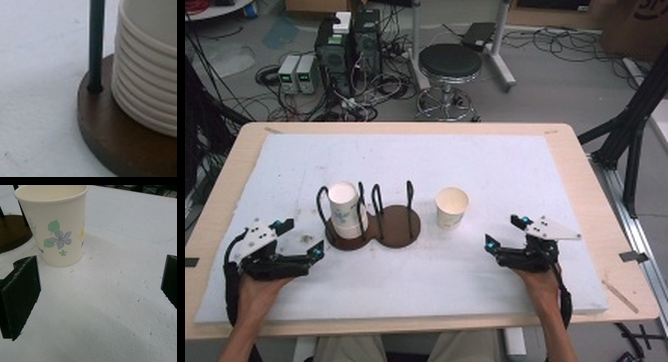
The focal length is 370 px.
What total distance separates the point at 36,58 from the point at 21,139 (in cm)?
7.1

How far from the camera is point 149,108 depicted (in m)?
0.16

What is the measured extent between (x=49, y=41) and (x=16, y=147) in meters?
0.10

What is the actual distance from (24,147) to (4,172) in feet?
0.06

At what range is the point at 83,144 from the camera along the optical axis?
176 millimetres

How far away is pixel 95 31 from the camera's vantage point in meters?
0.17

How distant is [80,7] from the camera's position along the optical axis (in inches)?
11.63

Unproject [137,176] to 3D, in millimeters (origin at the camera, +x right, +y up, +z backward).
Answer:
(21, -37, -152)

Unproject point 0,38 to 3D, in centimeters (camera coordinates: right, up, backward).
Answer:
(-5.9, 3.4, -25.4)

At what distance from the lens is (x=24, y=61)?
0.23 meters

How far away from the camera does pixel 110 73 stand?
0.20m

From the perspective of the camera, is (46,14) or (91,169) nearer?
(91,169)

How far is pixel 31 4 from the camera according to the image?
0.979ft

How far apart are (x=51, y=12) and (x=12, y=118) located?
0.402ft

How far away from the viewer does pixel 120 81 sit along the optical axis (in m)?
0.17

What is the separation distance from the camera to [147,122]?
166 mm

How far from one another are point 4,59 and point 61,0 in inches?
3.73

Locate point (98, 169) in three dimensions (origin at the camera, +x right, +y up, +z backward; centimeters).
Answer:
(0.5, -3.6, -16.3)
